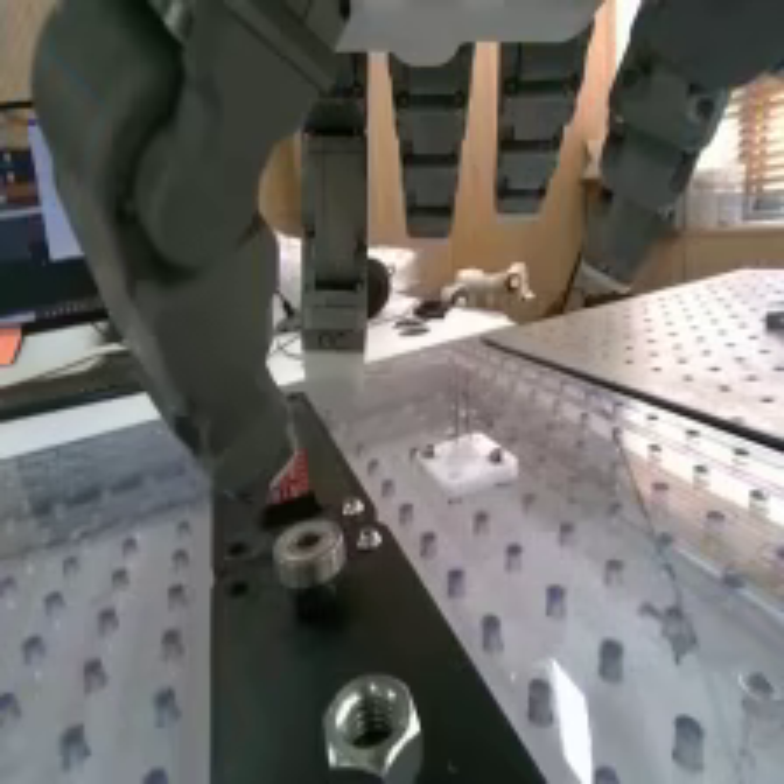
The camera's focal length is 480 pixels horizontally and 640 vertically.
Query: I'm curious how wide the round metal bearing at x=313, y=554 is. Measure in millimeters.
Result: Around 22 millimeters
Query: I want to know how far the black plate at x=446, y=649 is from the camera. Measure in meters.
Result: Around 0.133 meters
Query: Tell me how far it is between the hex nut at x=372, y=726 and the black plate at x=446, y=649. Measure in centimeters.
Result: Around 3.8 centimeters
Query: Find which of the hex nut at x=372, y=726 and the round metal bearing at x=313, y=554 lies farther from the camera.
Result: The round metal bearing
